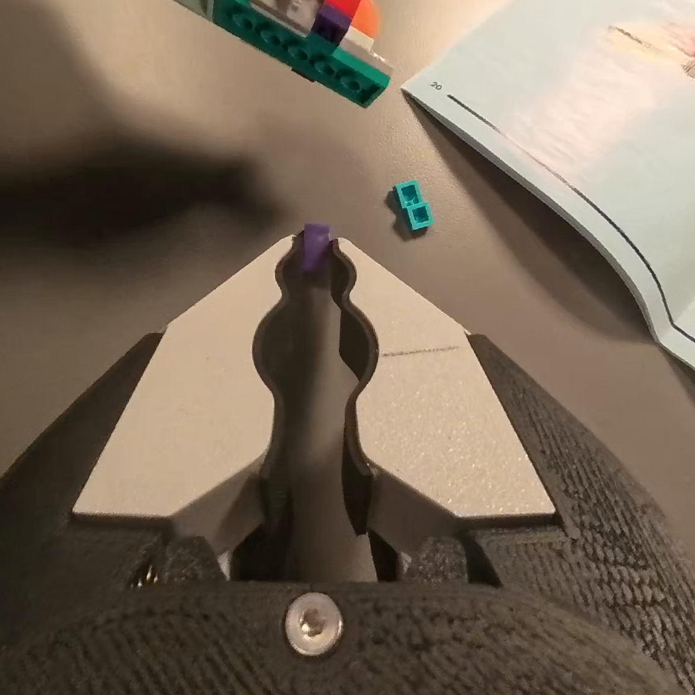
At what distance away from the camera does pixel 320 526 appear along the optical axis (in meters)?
0.143

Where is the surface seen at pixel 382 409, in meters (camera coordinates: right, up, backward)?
(0.005, -0.009, -0.082)

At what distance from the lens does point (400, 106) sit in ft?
0.546

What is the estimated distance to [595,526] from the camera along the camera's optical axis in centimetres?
6.9

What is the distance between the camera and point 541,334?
0.164 meters

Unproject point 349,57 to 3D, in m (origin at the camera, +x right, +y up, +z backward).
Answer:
(0.000, 0.075, -0.118)

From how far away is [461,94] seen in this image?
6.60 inches

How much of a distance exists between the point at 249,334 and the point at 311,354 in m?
0.055

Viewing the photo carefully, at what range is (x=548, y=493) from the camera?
0.072 metres

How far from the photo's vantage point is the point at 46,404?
0.133m

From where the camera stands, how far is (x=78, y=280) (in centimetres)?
13.8

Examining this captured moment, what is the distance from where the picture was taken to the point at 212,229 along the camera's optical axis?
0.148 metres

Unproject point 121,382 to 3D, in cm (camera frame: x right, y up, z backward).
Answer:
(-4.0, -0.5, -8.4)
